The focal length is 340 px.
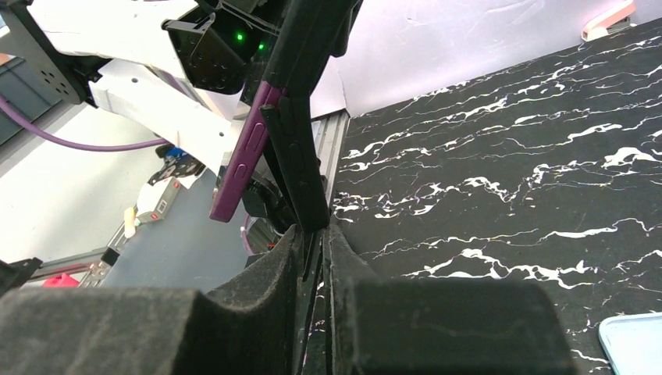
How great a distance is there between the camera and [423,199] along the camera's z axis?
443 millimetres

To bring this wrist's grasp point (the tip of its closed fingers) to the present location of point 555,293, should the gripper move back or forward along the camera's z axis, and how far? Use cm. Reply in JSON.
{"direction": "forward", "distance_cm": 14.9}

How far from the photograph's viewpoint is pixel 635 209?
31.7 cm

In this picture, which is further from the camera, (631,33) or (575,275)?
(631,33)

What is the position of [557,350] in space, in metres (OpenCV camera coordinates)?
(0.020, 0.014, 0.030)

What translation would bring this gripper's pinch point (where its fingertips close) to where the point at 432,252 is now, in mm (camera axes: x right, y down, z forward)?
(122, 52, 233)

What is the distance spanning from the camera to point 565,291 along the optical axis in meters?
0.295

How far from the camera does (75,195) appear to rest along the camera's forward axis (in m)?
1.849

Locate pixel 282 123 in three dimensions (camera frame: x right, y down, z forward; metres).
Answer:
(-0.014, -0.020, 0.100)

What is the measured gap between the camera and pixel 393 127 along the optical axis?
587 millimetres

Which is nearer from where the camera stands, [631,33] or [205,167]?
[631,33]

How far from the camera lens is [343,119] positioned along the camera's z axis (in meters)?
0.688

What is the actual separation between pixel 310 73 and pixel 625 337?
31.2 centimetres

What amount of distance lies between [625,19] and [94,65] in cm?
74.0

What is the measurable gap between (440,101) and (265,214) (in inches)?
14.15

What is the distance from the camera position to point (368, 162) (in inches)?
21.68

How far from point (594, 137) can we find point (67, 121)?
2.426m

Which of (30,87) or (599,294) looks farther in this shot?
(30,87)

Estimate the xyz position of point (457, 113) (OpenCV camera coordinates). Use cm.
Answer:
(20.0, -12.2, 53.5)

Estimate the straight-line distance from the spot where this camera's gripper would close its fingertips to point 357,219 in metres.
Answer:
0.327

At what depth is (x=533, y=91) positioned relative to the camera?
0.493 meters

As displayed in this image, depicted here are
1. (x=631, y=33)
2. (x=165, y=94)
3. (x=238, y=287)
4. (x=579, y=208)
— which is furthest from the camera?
(x=631, y=33)

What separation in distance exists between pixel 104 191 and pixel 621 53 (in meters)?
2.342

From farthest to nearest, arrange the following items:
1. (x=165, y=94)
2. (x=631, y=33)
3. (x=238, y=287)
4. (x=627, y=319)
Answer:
(x=631, y=33), (x=165, y=94), (x=627, y=319), (x=238, y=287)

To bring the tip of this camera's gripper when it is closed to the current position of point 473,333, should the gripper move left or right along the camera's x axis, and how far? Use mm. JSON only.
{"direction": "right", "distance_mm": 21}

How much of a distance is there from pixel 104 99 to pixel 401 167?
1.300 feet

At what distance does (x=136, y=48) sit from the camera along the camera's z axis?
12.07 inches
